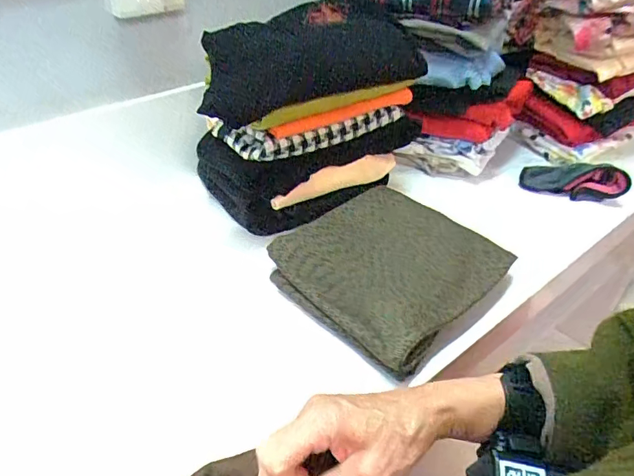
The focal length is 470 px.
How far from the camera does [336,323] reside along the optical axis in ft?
1.556

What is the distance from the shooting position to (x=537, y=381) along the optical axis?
33.0 centimetres

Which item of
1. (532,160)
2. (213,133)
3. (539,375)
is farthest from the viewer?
(532,160)

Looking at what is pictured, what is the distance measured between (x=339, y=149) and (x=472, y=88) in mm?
210

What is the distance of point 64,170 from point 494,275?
66.0cm

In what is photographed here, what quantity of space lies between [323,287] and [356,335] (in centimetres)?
7.5

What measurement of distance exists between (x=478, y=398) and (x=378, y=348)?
0.424 feet

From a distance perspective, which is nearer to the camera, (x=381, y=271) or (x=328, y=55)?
(x=381, y=271)

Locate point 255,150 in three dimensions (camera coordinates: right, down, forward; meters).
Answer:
(-0.070, -0.100, 0.530)

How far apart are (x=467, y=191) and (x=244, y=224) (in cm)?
35.1

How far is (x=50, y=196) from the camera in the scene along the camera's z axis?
74.7 cm

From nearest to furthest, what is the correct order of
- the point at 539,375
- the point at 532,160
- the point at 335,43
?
the point at 539,375, the point at 335,43, the point at 532,160

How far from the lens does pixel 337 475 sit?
289mm

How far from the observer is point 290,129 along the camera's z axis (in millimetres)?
521

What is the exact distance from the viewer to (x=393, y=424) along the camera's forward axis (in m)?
0.295

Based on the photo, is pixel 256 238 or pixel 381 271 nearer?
pixel 381 271

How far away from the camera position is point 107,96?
0.641 metres

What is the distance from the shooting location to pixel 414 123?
0.679 metres

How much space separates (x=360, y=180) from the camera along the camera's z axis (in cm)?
67.2

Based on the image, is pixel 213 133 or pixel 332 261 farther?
pixel 213 133

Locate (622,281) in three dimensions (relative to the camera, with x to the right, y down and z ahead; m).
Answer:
(0.704, 0.099, 1.076)

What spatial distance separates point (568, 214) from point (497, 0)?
326 millimetres

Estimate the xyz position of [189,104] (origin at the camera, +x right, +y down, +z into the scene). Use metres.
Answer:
(-0.188, -0.196, 0.685)
